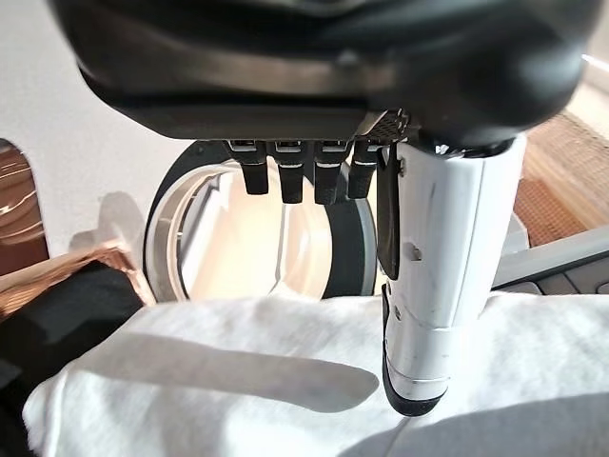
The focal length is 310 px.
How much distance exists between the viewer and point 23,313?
0.781 ft

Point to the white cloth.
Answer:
[238, 362]

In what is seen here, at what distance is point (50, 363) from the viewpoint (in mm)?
238
